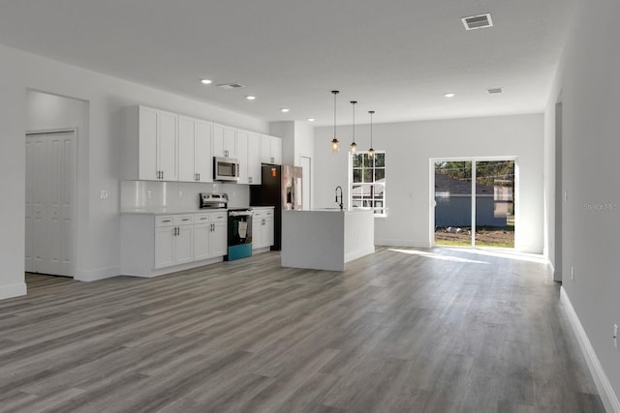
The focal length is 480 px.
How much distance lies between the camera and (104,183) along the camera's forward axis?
6.41 metres

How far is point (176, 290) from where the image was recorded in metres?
5.61

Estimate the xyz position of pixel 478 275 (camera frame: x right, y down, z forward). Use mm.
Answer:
(2356, 964, 6668)

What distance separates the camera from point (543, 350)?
137 inches

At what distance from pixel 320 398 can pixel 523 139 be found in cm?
839

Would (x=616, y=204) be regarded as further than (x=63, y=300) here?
No

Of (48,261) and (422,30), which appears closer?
(422,30)

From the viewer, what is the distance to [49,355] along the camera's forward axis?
3.32m

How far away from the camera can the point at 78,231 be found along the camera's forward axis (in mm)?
6227

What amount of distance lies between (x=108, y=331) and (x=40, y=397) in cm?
128

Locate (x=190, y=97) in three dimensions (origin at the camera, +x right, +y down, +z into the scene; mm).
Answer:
(-1976, -1808, 7855)

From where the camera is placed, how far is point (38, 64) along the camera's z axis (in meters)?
5.52

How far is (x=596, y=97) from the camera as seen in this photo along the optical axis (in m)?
3.01

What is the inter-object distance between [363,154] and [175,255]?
5653mm

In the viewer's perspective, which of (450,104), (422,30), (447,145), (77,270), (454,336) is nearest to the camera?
(454,336)

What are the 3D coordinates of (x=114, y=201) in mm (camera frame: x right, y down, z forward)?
(-2706, -67, 6594)

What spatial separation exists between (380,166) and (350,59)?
5.42 m

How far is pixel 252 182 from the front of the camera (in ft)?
30.6

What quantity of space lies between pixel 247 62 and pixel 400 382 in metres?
4.26

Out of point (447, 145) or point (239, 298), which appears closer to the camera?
point (239, 298)

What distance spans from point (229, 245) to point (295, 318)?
12.8 feet

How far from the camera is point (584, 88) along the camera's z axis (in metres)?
3.51

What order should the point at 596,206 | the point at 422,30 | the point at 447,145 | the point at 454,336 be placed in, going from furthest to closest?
the point at 447,145 > the point at 422,30 > the point at 454,336 > the point at 596,206
